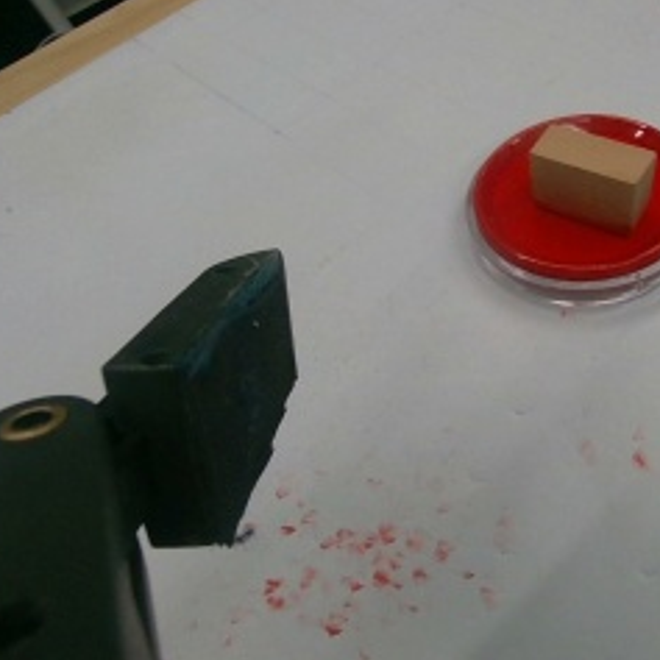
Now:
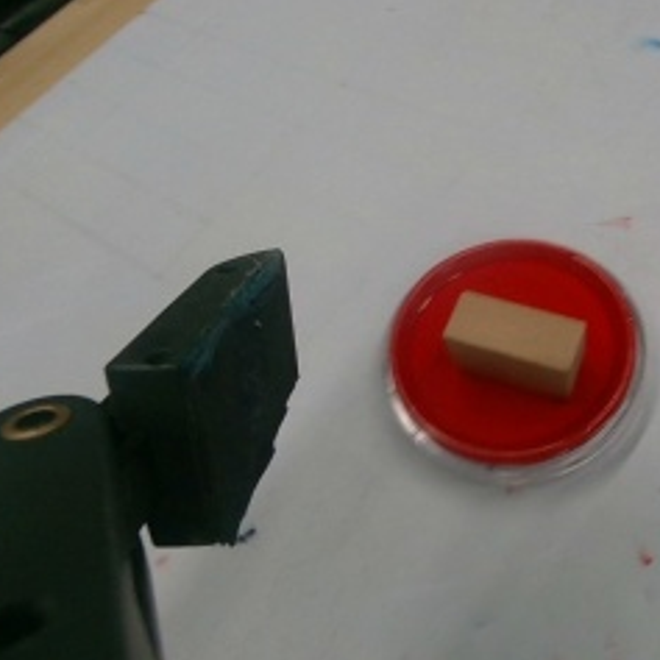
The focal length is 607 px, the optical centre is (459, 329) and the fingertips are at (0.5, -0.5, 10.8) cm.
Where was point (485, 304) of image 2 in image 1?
[568, 133]
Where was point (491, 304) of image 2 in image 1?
[573, 133]
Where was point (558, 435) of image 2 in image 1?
[615, 260]
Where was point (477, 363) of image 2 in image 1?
[552, 191]
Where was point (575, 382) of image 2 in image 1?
[639, 214]
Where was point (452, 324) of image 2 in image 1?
[538, 146]
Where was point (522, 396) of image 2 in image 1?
[587, 228]
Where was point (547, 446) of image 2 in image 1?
[604, 266]
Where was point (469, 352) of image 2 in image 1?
[547, 170]
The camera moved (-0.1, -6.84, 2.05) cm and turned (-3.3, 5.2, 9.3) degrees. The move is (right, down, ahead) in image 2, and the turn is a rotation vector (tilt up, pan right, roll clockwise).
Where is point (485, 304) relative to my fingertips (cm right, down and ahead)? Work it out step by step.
Match in image 1: (568, 133)
Lens distortion: small
With the camera's turn undone = (568, 133) rotated by (3.3, -5.2, -9.3) degrees = (478, 85)
Parallax in y = 85 - 304 = -219 px
Pixels from centre = 85 - 329 = -244 px
Depth = (focal length * move down - pixels from centre * move ahead) / parallax = (607 * (-6.84) - (-244) * 2.05) / (-219) = (-4151.88 - (-500.2)) / (-219) = -3651.68 / (-219) = 16.7 cm
Right of the camera = (x - centre x) * depth / focal length = (485 - 459) * 16.7 / 607 = 0.7 cm
Down from the camera = (y - centre y) * depth / focal length = (304 - 329) * 16.7 / 607 = -0.7 cm
From the fingertips = (right, down, depth) - fingertips = (0.7, -0.7, 16.7) - (0.5, -0.5, 10.8) = (0.2, -0.2, 5.9) cm
Between the fingers? no
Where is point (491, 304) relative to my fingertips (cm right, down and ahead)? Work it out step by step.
Match in image 1: (573, 133)
Lens distortion: small
With the camera's turn undone = (573, 133) rotated by (3.3, -5.2, -9.3) degrees = (483, 84)
Parallax in y = 84 - 304 = -220 px
Pixels from centre = 84 - 329 = -245 px
Depth = (focal length * move down - pixels from centre * move ahead) / parallax = (607 * (-6.84) - (-245) * 2.05) / (-220) = (-4151.88 - (-502.25)) / (-220) = -3649.63 / (-220) = 16.6 cm
Right of the camera = (x - centre x) * depth / focal length = (491 - 459) * 16.6 / 607 = 0.9 cm
Down from the camera = (y - centre y) * depth / focal length = (304 - 329) * 16.6 / 607 = -0.7 cm
From the fingertips = (right, down, depth) - fingertips = (0.9, -0.7, 16.6) - (0.5, -0.5, 10.8) = (0.4, -0.2, 5.8) cm
Between the fingers? no
